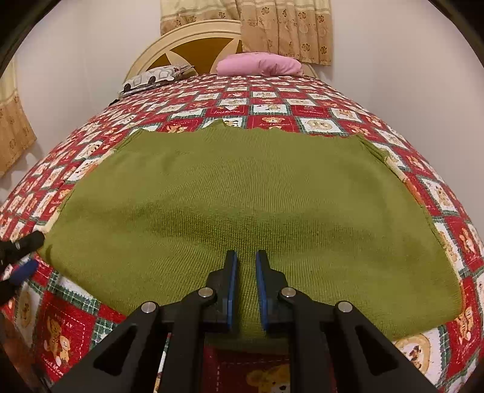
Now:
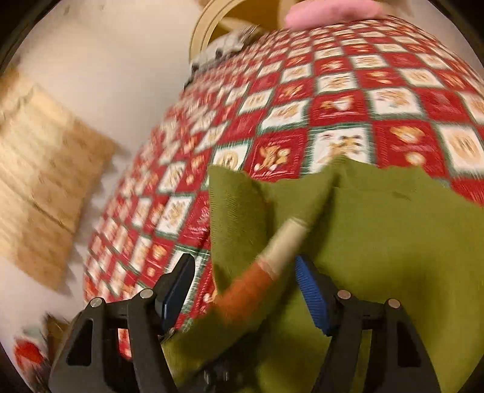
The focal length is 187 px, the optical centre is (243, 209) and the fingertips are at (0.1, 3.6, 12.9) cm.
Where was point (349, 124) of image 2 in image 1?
[232, 116]
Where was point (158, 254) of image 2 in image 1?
[63, 194]
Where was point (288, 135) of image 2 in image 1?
[188, 120]
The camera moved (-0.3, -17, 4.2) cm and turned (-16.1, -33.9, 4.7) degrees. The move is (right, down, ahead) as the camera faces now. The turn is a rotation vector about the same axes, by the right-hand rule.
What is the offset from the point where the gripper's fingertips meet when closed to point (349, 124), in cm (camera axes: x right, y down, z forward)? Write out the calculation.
Match in image 1: (232, 116)
Lens distortion: noticeable, but triangulation still works here
Corrected for the turn = (232, 116) rotated by (16.1, 33.9, -4.7) degrees = (352, 8)
Parallax in y = 8 - 124 = -116 px
Pixels from centre = 8 - 209 = -201 px
Depth = (focal length * move down - pixels from centre * move ahead) / parallax = (187 * (-17) - (-201) * 4.2) / (-116) = (-3179 - (-844.2)) / (-116) = -2334.8 / (-116) = 20.1 cm
Right of the camera: about 14.2 cm
Down from the camera: about -11.3 cm
Offset = (right, down, depth) - fingertips = (14.2, -11.3, 20.1) - (0.1, 3.6, 12.9) = (14.1, -14.9, 7.2) cm
Between the fingers? no
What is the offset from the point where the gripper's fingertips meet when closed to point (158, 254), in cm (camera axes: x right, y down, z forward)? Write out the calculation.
Match in image 1: (63, 194)
Lens distortion: noticeable, but triangulation still works here
Corrected for the turn = (63, 194) rotated by (16.1, 33.9, -4.7) degrees = (204, 157)
Parallax in y = 157 - 254 = -97 px
Pixels from centre = 157 - 209 = -52 px
Depth = (focal length * move down - pixels from centre * move ahead) / parallax = (187 * (-17) - (-52) * 4.2) / (-97) = (-3179 - (-218.4)) / (-97) = -2960.6 / (-97) = 30.5 cm
Right of the camera: about -15.2 cm
Down from the camera: about 8.0 cm
Offset = (right, down, depth) - fingertips = (-15.2, 8.0, 30.5) - (0.1, 3.6, 12.9) = (-15.3, 4.4, 17.6) cm
Between the fingers? no
